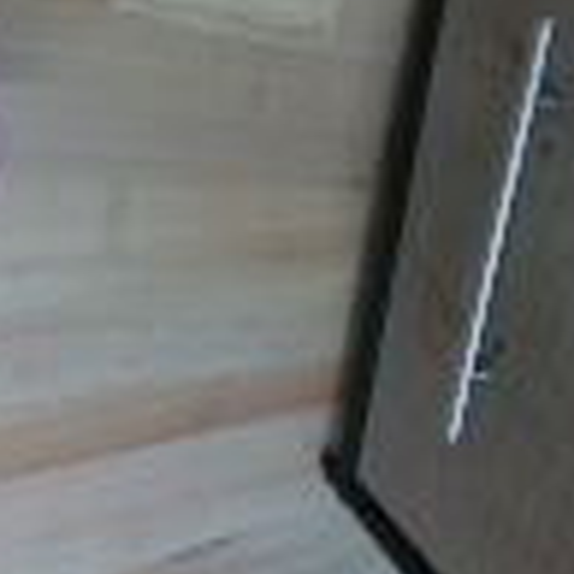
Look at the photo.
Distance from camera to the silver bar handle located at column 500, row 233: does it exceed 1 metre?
nope
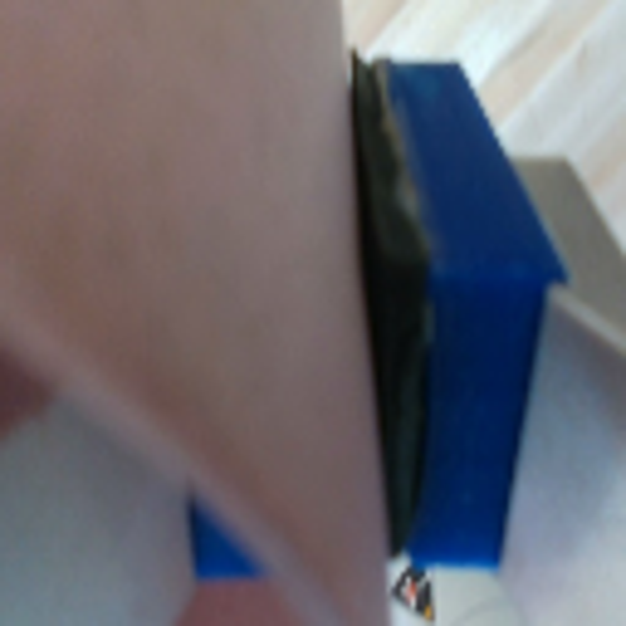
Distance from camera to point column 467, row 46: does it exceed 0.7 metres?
nope
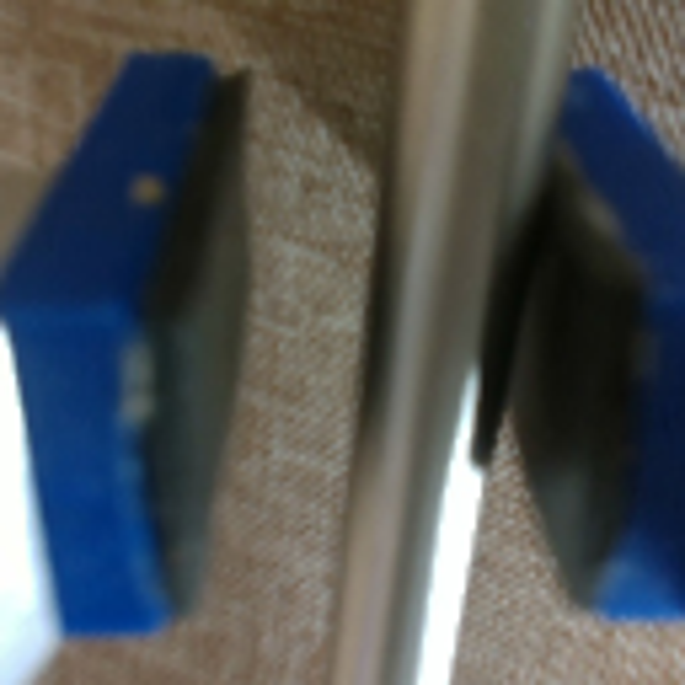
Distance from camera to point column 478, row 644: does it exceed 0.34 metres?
nope
